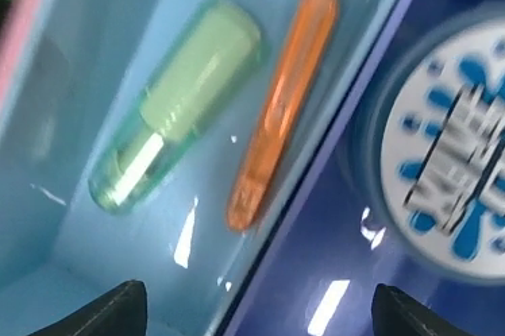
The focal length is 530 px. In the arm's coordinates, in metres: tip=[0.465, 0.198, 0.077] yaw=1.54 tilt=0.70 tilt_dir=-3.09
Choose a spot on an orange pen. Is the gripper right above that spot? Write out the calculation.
Orange pen: at (278, 111)
Where the gripper would land: (256, 295)
Gap right in the image ≈ 0.004 m
Gap up in the image ≈ 0.052 m
Image right, in the arm's axes = (cos(yaw), sin(yaw)) = (cos(1.54), sin(1.54)) = (0.031, 1.000)
Image up, in the arm's axes = (-sin(yaw), cos(yaw)) = (-1.000, 0.031)
Move = gap right * image right + gap up * image up = 0.004 * (0.031, 1.000) + 0.052 * (-1.000, 0.031) = (-0.052, 0.006) m
Goal = tip + move = (0.465, 0.198) + (-0.052, 0.006) = (0.413, 0.204) m
Distance to move = sqrt((-0.052)^2 + 0.006^2) = 0.052 m
Lined up (within 0.02 m)? 0.052 >= 0.02, so no
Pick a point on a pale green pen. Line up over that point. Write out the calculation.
Pale green pen: at (177, 104)
Where the gripper would land: (256, 295)
Gap right in the image ≈ -0.031 m
Gap up in the image ≈ 0.055 m
Image right, in the arm's axes = (cos(yaw), sin(yaw)) = (cos(1.54), sin(1.54)) = (0.031, 1.000)
Image up, in the arm's axes = (-sin(yaw), cos(yaw)) = (-1.000, 0.031)
Move = gap right * image right + gap up * image up = -0.031 * (0.031, 1.000) + 0.055 * (-1.000, 0.031) = (-0.056, -0.029) m
Goal = tip + move = (0.465, 0.198) + (-0.056, -0.029) = (0.409, 0.169) m
Distance to move = sqrt((-0.056)^2 + (-0.029)^2) = 0.063 m
Lined up before the move (within 0.02 m)? 0.063 >= 0.02, so no
